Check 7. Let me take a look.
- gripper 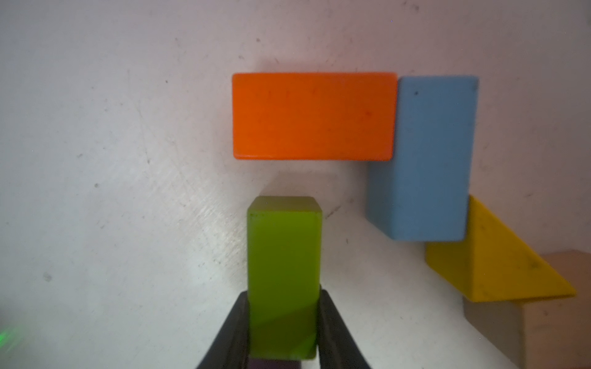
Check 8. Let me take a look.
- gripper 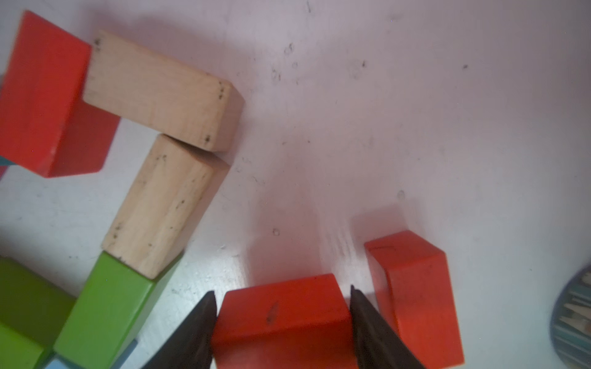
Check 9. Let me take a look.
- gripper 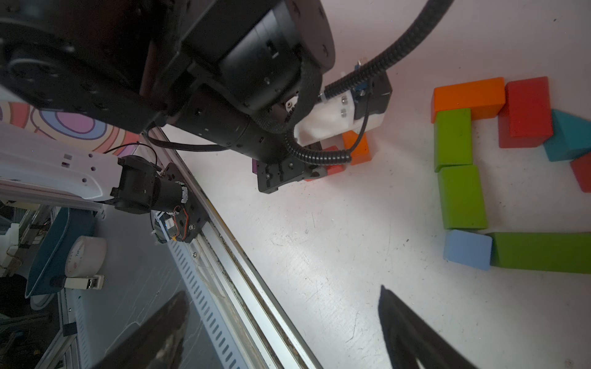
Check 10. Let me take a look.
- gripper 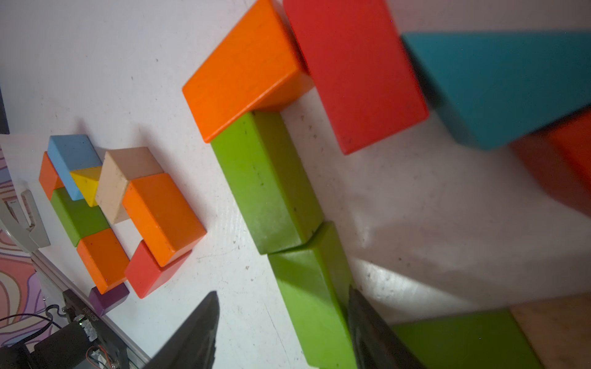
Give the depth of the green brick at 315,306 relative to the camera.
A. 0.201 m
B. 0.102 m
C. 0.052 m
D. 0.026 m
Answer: B.
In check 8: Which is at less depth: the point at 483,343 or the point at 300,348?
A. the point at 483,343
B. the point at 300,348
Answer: B.
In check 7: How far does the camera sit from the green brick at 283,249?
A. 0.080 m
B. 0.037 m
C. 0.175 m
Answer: A.
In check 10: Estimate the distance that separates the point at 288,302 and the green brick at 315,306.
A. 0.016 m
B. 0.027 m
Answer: A.
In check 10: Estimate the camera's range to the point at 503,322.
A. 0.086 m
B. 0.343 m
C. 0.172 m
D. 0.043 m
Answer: A.
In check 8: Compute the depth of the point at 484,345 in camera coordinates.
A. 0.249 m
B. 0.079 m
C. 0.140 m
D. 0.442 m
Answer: C.
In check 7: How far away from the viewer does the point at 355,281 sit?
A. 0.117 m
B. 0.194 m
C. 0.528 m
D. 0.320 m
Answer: A.
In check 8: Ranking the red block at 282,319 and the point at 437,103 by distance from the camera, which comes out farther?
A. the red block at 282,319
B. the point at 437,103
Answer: B.
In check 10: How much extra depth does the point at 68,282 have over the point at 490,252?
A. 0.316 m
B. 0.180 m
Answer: A.
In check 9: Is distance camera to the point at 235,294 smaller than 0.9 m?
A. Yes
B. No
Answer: A.
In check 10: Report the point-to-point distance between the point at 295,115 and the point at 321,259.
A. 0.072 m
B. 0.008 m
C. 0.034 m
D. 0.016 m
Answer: A.
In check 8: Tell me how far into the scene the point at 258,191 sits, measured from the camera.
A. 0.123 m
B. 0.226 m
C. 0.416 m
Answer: A.
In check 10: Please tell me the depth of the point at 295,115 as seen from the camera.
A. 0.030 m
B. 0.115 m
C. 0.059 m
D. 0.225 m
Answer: B.
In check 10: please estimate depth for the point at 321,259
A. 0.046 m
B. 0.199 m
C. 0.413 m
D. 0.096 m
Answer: D.
